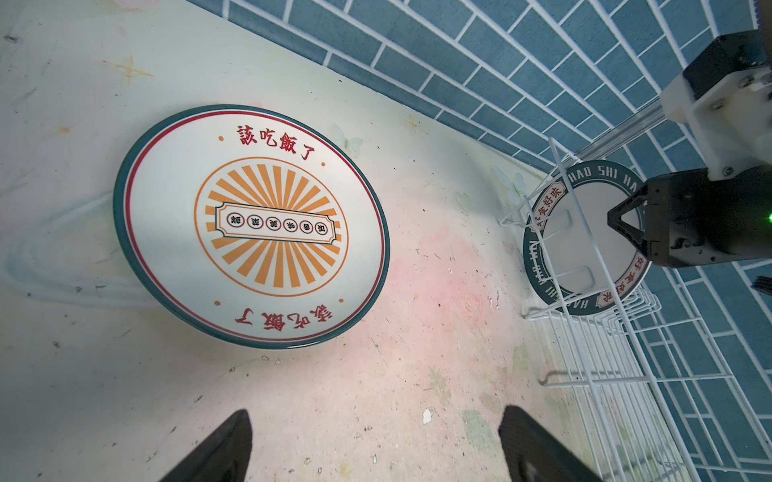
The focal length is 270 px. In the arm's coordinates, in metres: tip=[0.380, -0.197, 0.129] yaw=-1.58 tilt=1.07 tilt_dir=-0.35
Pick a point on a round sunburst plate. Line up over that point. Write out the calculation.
Round sunburst plate: at (251, 225)
Where the gripper would land: (279, 422)
Error right in the image ~ -0.046 m
Error up in the image ~ 0.135 m
Image right, in the arm's axes = (cos(yaw), sin(yaw)) = (cos(-1.58), sin(-1.58)) = (-0.009, -1.000)
Image up, in the arm's axes = (-sin(yaw), cos(yaw)) = (1.000, -0.009)
Move = error right * image right + error up * image up = -0.046 * (-0.009, -1.000) + 0.135 * (1.000, -0.009) = (0.135, 0.045) m
Goal = tip + move = (0.380, -0.197) + (0.135, 0.045) = (0.515, -0.152) m
Distance to move = sqrt(0.135**2 + 0.045**2) = 0.142 m
Already lined up (within 0.02 m)? 0.142 >= 0.02, so no
